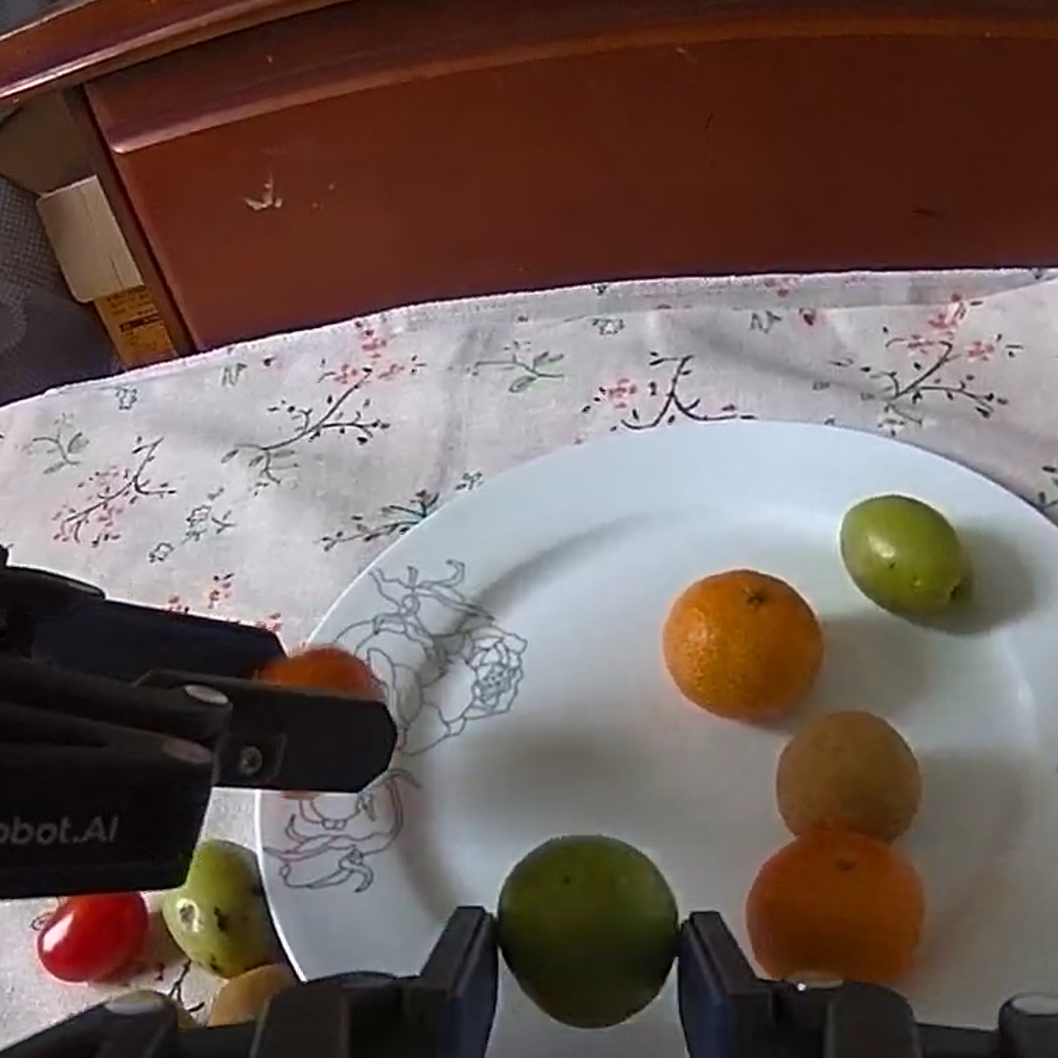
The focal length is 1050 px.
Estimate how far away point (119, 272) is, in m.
0.51
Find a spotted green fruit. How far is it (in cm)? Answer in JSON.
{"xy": [902, 552], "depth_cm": 23.2}
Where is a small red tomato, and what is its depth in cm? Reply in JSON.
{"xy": [91, 938], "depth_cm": 22.3}
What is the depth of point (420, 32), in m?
0.28
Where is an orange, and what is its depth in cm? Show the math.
Position in the image: (738, 634)
Edges: (670, 609), (813, 680)
Size in pixels = √((813 − 670)² + (680 − 609)²) = 160 px
Physical size ≈ 3.6 cm
Depth = focal length × physical size ÷ size in pixels = 1050 × 3.6 ÷ 160 = 23.6 cm
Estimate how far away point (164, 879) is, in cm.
13.2
